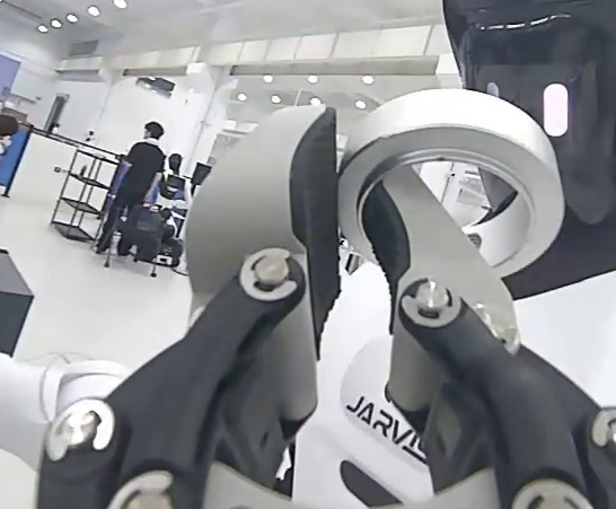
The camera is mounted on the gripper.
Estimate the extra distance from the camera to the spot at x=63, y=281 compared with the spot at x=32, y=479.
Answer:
My estimate is 8.6 ft.
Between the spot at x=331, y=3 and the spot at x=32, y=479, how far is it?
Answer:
My estimate is 21.7 ft.
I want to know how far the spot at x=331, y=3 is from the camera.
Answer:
Approximately 23.1 ft.
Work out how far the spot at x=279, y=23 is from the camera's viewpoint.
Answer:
Maybe 25.0 ft.
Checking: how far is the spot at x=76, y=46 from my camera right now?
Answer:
24.1 ft or so.
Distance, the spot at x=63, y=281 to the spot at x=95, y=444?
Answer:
About 16.9 ft.
